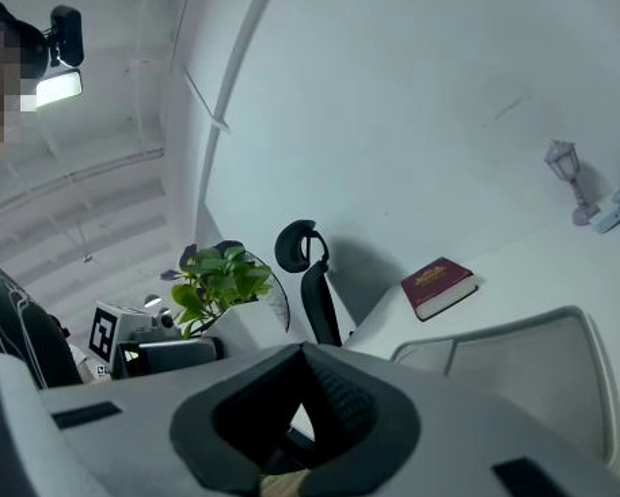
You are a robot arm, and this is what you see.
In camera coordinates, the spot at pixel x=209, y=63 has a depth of 35.0 inches.
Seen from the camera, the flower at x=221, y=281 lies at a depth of 7.3 inches.
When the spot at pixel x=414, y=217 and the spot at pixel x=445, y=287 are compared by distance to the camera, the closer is the spot at pixel x=445, y=287.
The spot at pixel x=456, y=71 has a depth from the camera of 13.5 inches.
